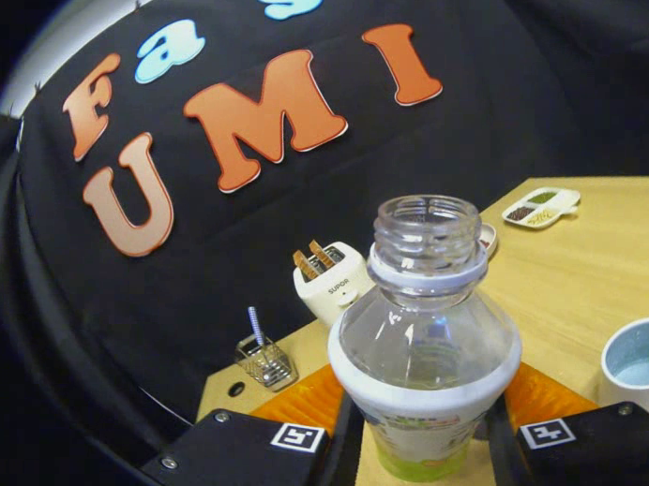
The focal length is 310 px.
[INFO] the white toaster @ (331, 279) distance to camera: 16 in.
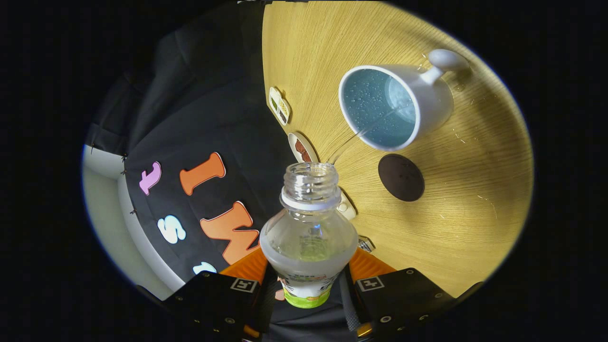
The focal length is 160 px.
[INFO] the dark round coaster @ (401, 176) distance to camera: 9 in.
